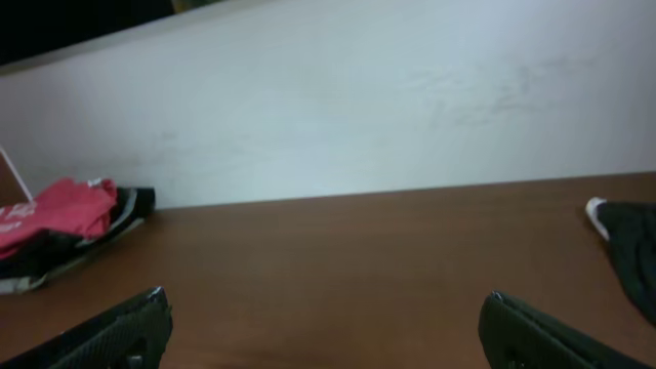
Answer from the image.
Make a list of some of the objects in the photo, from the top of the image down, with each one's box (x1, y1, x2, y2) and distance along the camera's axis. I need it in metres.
red cloth: [0, 178, 117, 259], 0.631 m
black cloth: [0, 188, 155, 280], 0.563 m
black cloth: [597, 202, 656, 326], 0.378 m

